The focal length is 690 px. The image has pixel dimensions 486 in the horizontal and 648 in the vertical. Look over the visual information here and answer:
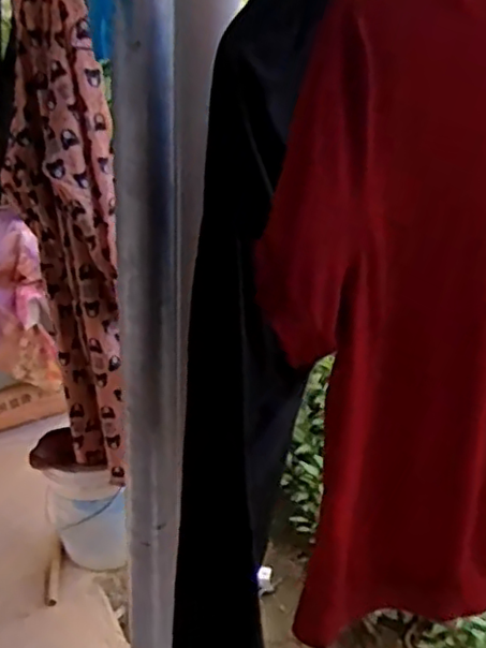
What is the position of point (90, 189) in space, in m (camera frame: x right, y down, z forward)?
(-0.297, -0.263, 1.326)

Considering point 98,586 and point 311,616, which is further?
point 98,586

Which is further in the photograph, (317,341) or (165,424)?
(165,424)

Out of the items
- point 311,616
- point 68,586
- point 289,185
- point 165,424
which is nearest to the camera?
point 289,185

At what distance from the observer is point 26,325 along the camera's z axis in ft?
7.370

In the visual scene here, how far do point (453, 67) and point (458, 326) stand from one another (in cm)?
18.9

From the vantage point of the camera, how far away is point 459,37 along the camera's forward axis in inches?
17.11

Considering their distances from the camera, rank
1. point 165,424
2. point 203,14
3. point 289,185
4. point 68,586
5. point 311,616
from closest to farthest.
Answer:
point 289,185, point 311,616, point 203,14, point 165,424, point 68,586

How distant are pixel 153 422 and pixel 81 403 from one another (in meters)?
0.747

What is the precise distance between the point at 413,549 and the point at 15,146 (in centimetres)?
118.0

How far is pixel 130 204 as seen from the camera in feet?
2.658

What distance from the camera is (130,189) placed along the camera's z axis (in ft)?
2.648

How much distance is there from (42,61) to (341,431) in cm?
114.8

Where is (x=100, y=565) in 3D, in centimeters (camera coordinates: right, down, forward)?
(-37.8, 63.8, 183.0)

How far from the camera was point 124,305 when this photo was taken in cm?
84.5

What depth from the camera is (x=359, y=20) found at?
402 millimetres

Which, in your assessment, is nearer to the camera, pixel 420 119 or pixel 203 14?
pixel 420 119

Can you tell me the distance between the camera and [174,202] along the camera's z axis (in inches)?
32.37

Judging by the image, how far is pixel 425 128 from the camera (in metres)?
0.453

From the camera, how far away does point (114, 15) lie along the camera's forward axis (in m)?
0.707

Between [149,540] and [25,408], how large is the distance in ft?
4.881

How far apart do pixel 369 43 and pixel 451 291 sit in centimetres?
19.2

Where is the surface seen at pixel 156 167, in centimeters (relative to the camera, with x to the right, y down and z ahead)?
(-10.3, -18.4, 80.5)
